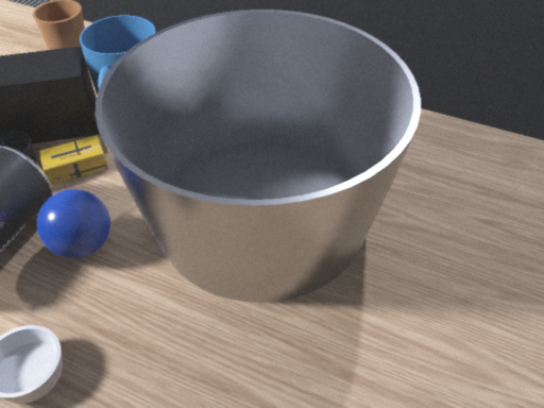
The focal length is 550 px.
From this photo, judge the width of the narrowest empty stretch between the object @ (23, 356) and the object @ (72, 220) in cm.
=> about 6.1 cm
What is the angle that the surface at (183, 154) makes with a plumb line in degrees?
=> about 10 deg
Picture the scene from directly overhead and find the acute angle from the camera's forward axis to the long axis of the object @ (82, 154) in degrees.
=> about 66 deg
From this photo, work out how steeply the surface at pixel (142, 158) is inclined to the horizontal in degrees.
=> about 80 deg
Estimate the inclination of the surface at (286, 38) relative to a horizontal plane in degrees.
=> about 82 deg
